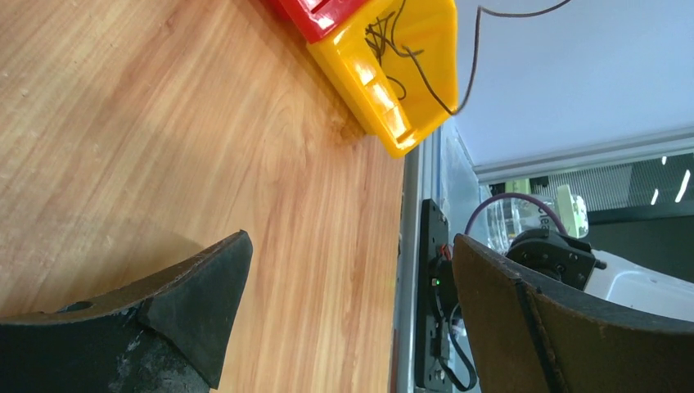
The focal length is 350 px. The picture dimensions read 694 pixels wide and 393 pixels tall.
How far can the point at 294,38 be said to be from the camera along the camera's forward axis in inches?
9.49

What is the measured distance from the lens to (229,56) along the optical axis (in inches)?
7.39

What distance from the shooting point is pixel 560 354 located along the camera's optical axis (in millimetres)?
73

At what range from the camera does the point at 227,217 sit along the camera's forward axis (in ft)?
0.563

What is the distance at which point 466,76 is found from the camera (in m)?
0.524

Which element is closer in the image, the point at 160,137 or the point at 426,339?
the point at 160,137

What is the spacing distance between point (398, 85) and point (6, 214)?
293 mm

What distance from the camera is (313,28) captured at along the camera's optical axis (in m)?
0.205

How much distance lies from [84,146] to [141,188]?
0.94 inches

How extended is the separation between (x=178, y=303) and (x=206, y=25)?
0.483 feet

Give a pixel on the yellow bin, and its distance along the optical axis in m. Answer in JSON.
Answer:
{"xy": [409, 74], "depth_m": 0.332}

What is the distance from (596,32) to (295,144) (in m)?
0.445

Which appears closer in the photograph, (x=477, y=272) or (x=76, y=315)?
(x=76, y=315)

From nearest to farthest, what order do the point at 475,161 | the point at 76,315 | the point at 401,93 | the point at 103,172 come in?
the point at 76,315, the point at 103,172, the point at 401,93, the point at 475,161

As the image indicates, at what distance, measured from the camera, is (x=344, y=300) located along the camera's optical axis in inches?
9.85

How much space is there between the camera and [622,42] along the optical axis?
45.2 centimetres

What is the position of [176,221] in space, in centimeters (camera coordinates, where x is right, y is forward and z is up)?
(-7.5, 14.8, -0.9)

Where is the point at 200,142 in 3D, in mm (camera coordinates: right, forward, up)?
(-71, 164, 27)
